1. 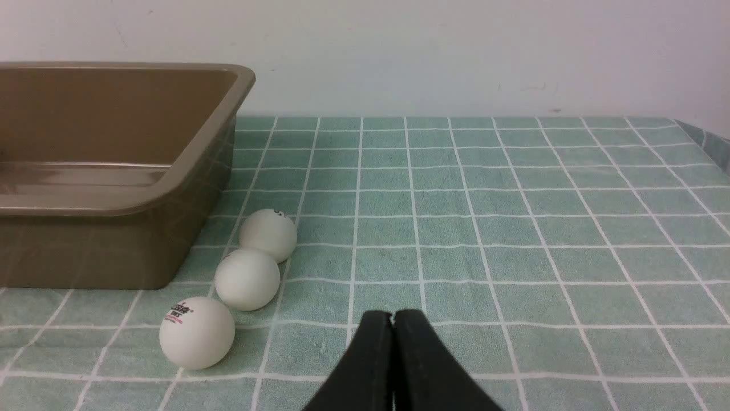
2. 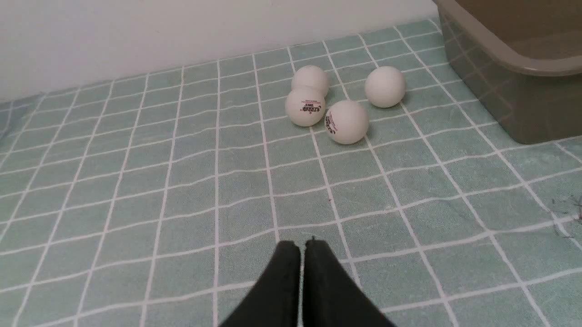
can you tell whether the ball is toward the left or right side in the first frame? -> Left
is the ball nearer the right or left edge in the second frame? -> Right
